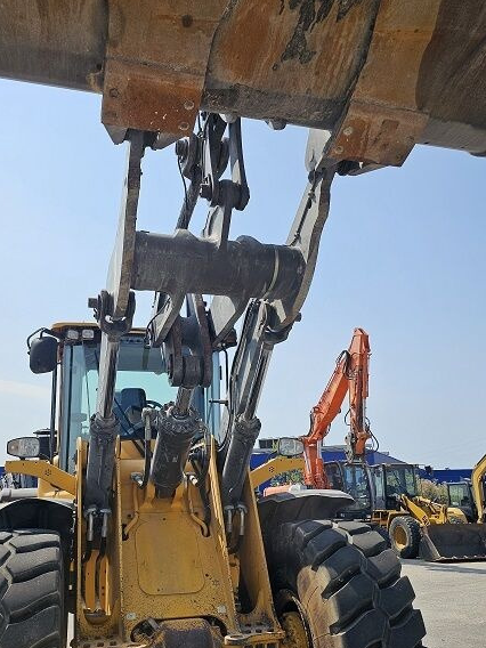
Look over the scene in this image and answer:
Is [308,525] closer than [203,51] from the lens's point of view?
No

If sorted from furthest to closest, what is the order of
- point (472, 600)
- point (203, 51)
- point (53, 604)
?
point (472, 600) > point (53, 604) > point (203, 51)

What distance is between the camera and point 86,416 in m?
5.01

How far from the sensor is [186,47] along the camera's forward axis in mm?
2170

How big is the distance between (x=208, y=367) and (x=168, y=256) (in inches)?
31.7

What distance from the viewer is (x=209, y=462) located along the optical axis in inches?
168

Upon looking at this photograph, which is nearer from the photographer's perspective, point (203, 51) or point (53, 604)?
point (203, 51)

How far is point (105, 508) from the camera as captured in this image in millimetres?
3882

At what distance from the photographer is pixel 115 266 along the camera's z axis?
2993mm

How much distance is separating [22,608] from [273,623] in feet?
4.76

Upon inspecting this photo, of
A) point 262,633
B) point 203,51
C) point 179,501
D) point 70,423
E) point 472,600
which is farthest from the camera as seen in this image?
point 472,600

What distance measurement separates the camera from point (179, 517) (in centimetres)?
413

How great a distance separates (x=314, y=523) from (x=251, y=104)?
95.2 inches

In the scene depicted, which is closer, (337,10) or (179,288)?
(337,10)

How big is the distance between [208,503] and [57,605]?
4.59 ft

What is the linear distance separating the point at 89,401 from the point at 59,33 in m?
3.27

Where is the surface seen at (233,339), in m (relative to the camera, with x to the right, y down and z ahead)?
(-0.06, 0.10, 4.42)

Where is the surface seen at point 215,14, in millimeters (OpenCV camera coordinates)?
(-86, -935, 2128)

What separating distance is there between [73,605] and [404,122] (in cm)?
323

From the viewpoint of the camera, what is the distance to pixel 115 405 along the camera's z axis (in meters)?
5.10

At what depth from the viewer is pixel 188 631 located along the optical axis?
11.1ft

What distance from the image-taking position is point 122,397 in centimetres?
518

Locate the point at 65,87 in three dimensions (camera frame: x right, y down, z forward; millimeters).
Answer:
(-578, -767, 2260)
